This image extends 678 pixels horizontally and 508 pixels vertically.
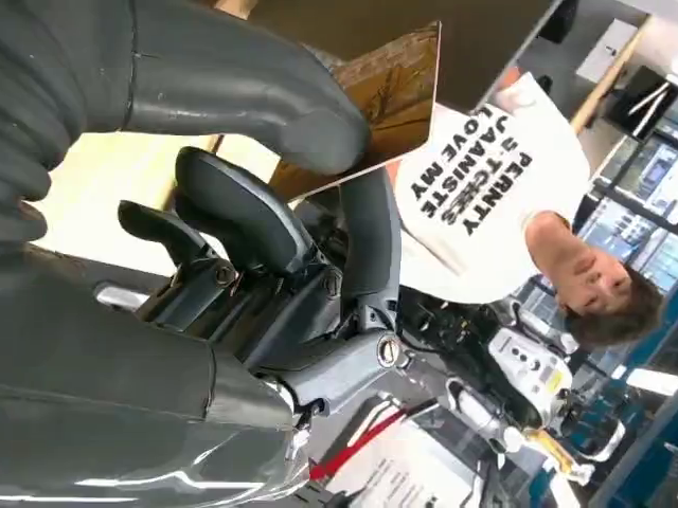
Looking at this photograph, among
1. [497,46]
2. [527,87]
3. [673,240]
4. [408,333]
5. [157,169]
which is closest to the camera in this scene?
[497,46]

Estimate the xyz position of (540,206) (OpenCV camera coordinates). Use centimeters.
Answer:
(49.1, -11.5, 109.0)

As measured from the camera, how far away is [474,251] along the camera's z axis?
1103mm

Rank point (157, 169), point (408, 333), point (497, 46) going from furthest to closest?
point (408, 333) → point (157, 169) → point (497, 46)

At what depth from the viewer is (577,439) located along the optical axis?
1.884 m

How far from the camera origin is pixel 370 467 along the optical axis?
21.560ft

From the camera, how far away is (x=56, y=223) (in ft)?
1.326

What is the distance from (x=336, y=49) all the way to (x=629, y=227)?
6825 millimetres

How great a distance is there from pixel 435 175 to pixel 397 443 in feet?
20.857

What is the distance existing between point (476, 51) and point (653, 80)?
319.6cm

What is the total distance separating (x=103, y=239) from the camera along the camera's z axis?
0.454 m

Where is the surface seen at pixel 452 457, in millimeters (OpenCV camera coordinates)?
(1668, 2983, 6579)

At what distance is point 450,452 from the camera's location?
21.628 ft

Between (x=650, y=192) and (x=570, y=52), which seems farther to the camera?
(x=650, y=192)

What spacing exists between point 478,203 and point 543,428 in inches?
49.83

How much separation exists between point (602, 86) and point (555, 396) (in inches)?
71.15

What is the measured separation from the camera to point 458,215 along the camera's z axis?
1100mm

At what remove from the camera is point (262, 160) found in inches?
23.47

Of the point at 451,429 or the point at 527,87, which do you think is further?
the point at 451,429

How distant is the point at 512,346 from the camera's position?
6.395 feet

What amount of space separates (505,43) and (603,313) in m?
0.894

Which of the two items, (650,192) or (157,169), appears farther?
(650,192)

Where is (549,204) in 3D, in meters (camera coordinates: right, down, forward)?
(0.514, -0.120, 1.093)
